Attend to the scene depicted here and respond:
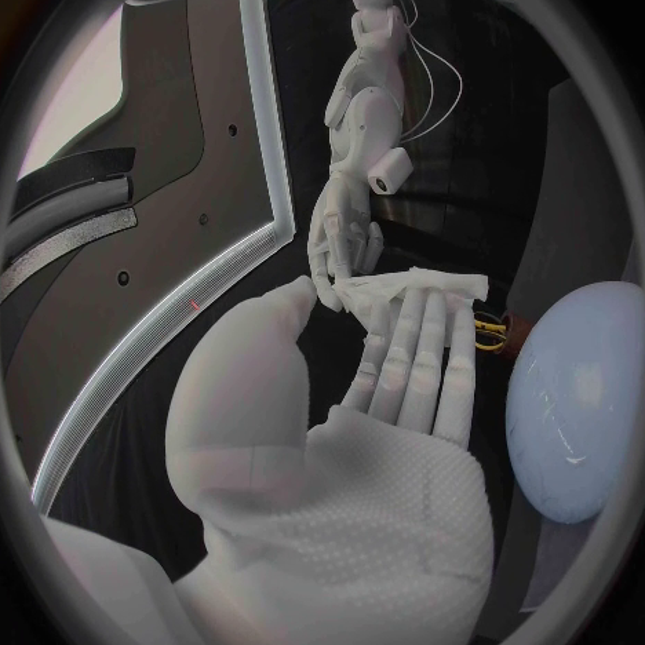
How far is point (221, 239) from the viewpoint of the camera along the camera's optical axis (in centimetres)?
114.0

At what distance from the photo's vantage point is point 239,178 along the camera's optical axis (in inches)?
42.65

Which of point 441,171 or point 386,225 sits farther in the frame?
point 386,225

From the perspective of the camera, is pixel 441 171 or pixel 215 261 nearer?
pixel 441 171

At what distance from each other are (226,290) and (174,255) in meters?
0.426

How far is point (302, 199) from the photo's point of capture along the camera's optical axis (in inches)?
56.57

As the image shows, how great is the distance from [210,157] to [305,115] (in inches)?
26.81

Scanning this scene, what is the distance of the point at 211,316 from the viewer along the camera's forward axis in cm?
112.4

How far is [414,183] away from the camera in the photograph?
3.183ft

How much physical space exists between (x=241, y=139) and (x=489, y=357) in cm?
156.4

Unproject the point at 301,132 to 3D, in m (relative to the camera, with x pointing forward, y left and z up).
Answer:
(1.095, 0.157, 1.107)

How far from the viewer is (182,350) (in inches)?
38.37

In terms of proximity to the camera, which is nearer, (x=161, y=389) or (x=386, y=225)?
(x=161, y=389)

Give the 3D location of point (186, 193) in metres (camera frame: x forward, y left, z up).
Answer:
(0.864, 0.831, 0.631)

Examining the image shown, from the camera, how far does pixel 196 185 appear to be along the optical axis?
890 mm

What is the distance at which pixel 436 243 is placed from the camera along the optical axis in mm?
1040

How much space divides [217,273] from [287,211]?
2.368 feet

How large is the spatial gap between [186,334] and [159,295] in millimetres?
277

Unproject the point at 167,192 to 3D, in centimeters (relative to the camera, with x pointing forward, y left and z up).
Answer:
(77.1, 91.0, 61.1)

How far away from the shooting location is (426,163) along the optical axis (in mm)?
853

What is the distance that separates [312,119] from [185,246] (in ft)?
3.524
